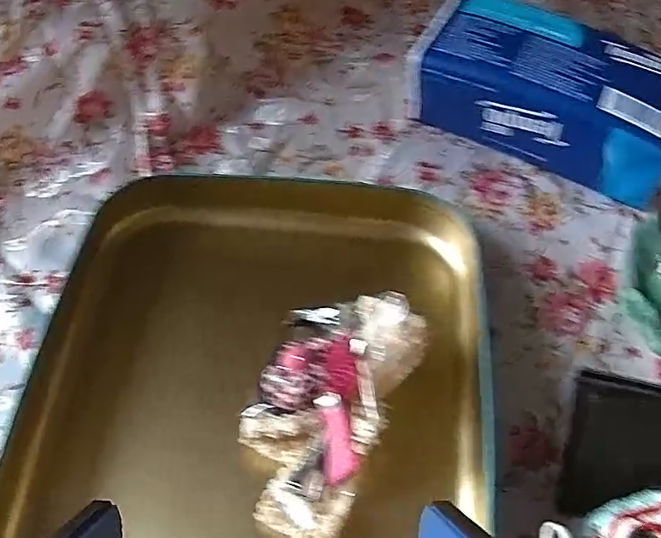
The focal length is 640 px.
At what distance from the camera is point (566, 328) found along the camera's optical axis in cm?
31.5

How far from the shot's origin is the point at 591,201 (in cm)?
35.5

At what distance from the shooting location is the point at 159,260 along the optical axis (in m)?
0.332

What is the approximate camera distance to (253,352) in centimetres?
29.8

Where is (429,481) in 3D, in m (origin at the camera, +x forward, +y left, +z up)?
(0.259, -0.043, -0.089)

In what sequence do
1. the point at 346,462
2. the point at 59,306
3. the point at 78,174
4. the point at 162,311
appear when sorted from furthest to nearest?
the point at 78,174, the point at 162,311, the point at 59,306, the point at 346,462

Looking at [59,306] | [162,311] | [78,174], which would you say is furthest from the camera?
[78,174]

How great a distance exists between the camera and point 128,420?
27.3 cm

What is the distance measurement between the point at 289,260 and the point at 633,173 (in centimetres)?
20.0

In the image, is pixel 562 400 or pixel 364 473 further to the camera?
pixel 562 400

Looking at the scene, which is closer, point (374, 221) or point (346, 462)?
point (346, 462)

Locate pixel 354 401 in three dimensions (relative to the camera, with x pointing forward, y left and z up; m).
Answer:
(0.251, -0.010, -0.053)

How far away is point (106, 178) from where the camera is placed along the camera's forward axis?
37.2 cm

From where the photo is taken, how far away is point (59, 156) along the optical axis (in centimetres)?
38.5

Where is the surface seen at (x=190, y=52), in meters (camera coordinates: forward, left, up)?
(0.386, 0.086, 0.141)

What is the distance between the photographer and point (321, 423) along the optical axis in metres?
0.253

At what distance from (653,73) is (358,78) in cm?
19.3

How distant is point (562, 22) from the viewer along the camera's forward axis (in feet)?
1.180

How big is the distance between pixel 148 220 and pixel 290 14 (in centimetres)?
18.8

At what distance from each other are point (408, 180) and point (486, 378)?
0.146 m

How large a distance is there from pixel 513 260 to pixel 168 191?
0.627 feet

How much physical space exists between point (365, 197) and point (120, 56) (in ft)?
0.602

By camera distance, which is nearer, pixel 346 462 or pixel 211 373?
pixel 346 462
